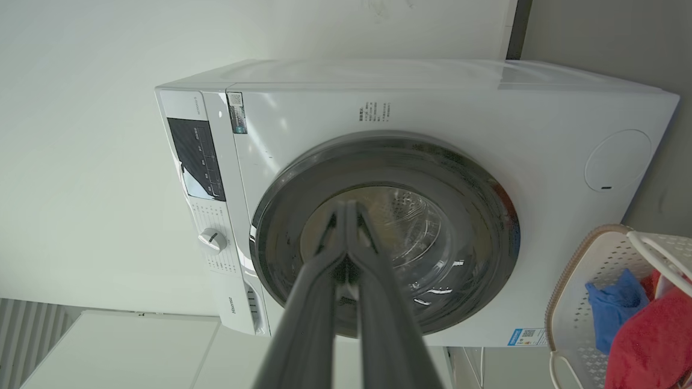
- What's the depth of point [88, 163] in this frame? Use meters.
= 1.192
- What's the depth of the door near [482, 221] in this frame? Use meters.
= 0.488
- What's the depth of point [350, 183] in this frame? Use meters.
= 0.480
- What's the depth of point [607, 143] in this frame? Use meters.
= 0.465
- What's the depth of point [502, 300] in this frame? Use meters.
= 0.639
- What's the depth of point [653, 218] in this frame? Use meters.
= 0.501
